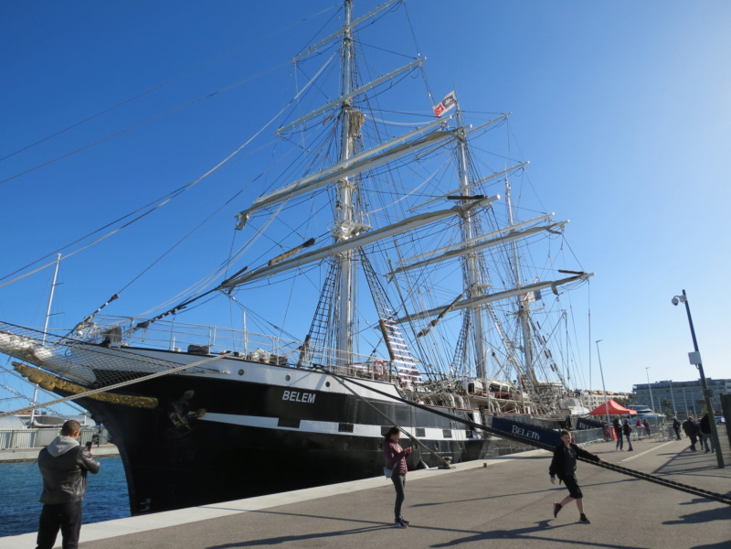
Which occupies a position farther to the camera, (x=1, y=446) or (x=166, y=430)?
(x=1, y=446)

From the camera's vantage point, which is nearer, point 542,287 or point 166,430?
point 166,430

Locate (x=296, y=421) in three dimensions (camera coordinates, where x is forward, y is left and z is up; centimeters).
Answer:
(1165, 171, -363)

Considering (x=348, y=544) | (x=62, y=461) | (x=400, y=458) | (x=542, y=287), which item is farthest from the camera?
(x=542, y=287)

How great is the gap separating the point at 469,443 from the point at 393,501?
1168 cm

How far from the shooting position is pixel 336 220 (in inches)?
806

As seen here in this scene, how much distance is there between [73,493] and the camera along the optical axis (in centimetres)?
387

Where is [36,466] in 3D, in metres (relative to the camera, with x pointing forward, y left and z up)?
(35.41, 24.78, -14.40)

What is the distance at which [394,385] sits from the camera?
1476 cm

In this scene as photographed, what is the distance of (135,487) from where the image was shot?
10.8m

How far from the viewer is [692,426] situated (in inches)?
627

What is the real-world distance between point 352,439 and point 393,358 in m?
5.01

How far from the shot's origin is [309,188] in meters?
20.5

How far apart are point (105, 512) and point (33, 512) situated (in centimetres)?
241

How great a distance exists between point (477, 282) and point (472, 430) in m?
16.7

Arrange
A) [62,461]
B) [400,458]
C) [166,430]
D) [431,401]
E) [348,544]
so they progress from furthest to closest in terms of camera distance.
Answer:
[431,401]
[166,430]
[400,458]
[348,544]
[62,461]

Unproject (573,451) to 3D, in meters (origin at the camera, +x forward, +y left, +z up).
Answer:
(6.06, -2.68, -2.28)

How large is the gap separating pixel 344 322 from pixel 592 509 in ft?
39.9

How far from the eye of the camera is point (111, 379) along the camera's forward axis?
1093 centimetres

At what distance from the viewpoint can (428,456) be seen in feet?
49.9

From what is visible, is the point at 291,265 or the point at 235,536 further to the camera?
the point at 291,265

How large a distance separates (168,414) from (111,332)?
7.77ft

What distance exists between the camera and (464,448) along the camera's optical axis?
17.7m
